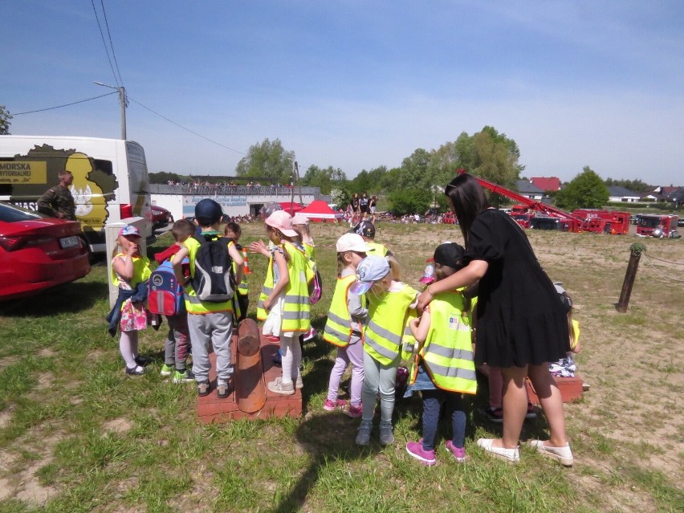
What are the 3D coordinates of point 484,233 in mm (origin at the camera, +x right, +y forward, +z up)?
(864, 2551, 141)

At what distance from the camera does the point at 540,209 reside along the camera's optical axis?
18.1m

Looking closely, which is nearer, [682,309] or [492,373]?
[492,373]

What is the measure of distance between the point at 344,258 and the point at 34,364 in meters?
3.34

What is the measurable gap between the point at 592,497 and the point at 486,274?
1.54m

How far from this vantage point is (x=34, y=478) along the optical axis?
268cm

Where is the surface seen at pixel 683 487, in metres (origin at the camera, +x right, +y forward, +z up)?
(2.27, 2.80, -1.54)

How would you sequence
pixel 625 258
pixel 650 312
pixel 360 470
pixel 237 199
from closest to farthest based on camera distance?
pixel 360 470 < pixel 650 312 < pixel 625 258 < pixel 237 199

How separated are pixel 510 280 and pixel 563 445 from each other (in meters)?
1.30

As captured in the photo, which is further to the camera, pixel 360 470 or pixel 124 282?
pixel 124 282

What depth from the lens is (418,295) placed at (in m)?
2.91

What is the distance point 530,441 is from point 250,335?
2411mm

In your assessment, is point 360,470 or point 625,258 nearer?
point 360,470

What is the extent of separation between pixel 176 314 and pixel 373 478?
2.18 m

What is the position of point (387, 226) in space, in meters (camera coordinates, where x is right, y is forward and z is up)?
(2.41, 22.38, 1.58)

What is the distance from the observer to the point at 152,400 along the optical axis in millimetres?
3607

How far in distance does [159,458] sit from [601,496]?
2.91 m

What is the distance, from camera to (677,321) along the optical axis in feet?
22.4

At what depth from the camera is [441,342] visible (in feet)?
9.05

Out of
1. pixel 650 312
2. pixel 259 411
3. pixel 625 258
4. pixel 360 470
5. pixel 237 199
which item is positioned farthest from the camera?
pixel 237 199

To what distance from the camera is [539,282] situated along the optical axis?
2.66m

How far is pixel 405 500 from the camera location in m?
2.56

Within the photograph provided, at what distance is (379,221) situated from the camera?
30.4 meters
